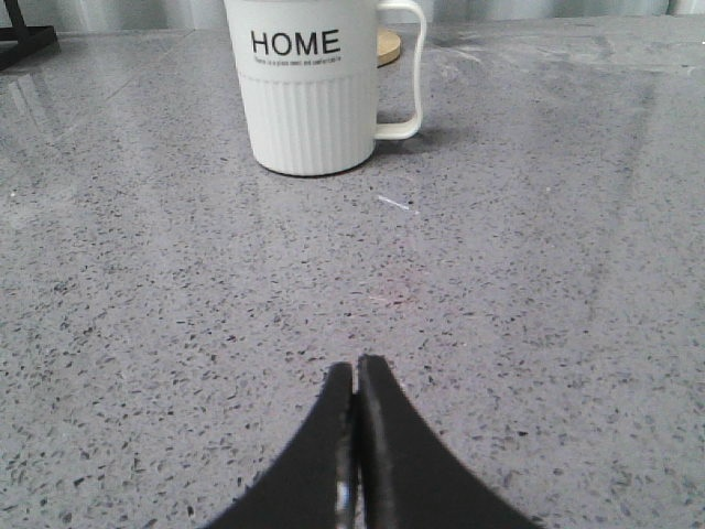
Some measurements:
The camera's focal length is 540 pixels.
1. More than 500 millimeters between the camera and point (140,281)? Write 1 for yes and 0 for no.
0
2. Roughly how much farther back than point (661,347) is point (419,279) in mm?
By about 37 millimeters.
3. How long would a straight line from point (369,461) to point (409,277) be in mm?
Straight line: 150 millimeters.
